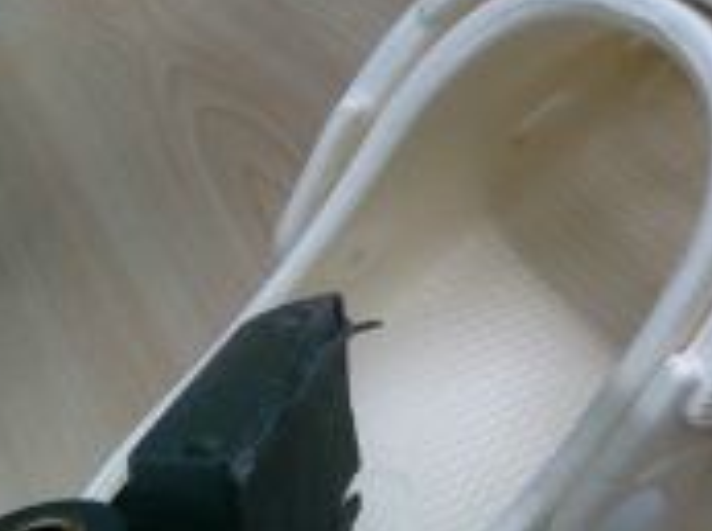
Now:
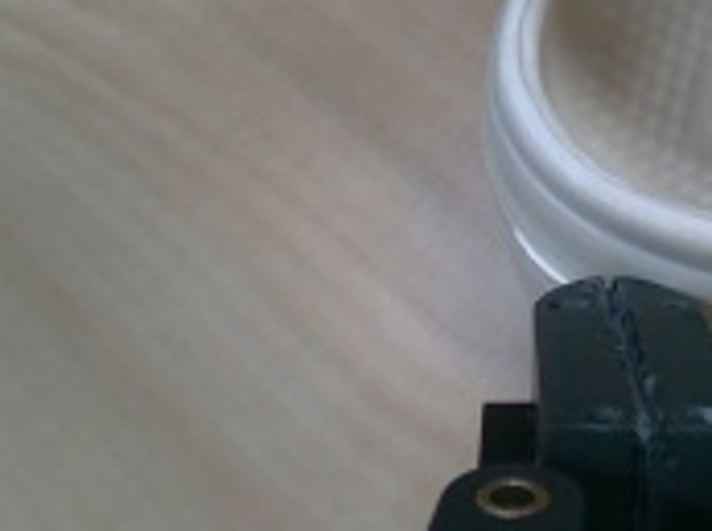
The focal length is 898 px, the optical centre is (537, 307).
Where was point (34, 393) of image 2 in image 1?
hidden
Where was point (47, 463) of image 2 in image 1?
hidden
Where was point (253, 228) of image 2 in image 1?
out of view
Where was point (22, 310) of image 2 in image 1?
hidden
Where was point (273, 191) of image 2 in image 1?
out of view
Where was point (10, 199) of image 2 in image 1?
out of view
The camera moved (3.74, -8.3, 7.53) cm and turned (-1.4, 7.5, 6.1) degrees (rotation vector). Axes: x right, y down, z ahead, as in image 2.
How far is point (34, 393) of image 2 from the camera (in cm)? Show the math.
Match in image 1: hidden, so can't triangulate
Depth ≈ 18.4 cm
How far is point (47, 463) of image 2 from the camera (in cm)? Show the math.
Match in image 1: hidden, so can't triangulate
Depth ≈ 17.6 cm
